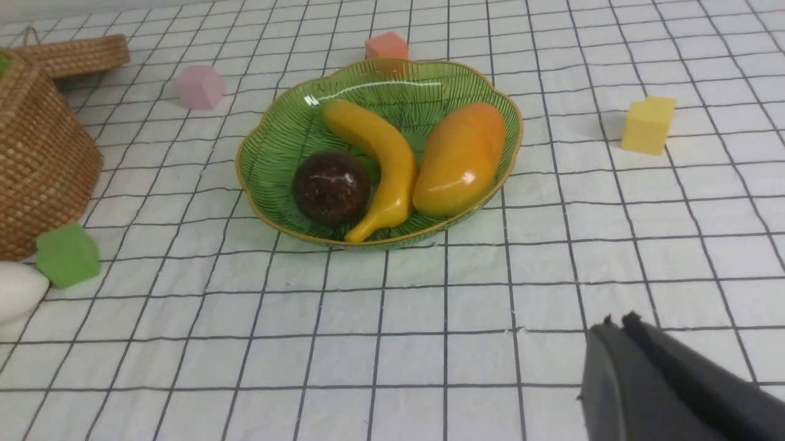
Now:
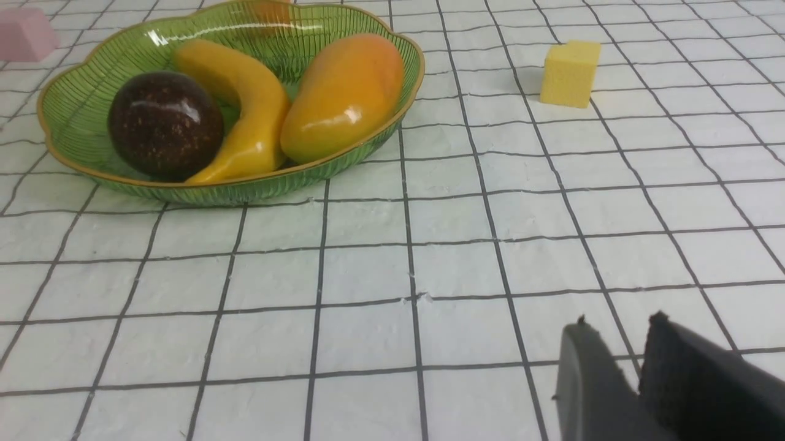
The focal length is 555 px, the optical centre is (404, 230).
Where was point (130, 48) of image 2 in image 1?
[290, 108]
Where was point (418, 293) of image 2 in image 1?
[517, 326]
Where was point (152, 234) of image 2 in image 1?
[325, 271]
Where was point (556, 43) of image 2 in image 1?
[638, 86]
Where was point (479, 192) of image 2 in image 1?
[565, 240]
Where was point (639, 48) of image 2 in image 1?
[715, 87]
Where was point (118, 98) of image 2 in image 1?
[301, 174]
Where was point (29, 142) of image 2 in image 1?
[224, 189]
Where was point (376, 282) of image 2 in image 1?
[487, 315]
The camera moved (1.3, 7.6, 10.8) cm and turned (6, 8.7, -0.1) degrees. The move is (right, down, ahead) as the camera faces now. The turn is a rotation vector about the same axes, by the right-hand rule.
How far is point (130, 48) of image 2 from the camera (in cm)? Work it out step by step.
In image 1: (290, 108)
Lens distortion: small
Without the rotation = (290, 108) rotated by (-6, -8.7, 0.1) degrees = (202, 164)
Parallax in y = 164 − 48 = 116 px
Pixels from centre = 164 − 230 = -66 px
Depth = (focal length × move down − pixels from centre × move ahead) ÷ parallax = (555 × 7.6 − (-66) × 10.8) ÷ 116 = (4218 − (-712.8)) ÷ 116 = 4930.8 ÷ 116 = 42.5 cm
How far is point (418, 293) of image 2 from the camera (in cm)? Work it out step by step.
In image 1: (517, 326)
Lens distortion: small
Without the rotation = (517, 326) rotated by (-6, -8.7, 0.1) degrees = (433, 385)
Parallax in y = 385 − 293 = 92 px
Pixels from centre = 385 − 230 = 155 px
Depth = (focal length × move down − pixels from centre × move ahead) ÷ parallax = (555 × 7.6 − 155 × 10.8) ÷ 92 = (4218 − 1674) ÷ 92 = 2544 ÷ 92 = 27.7 cm
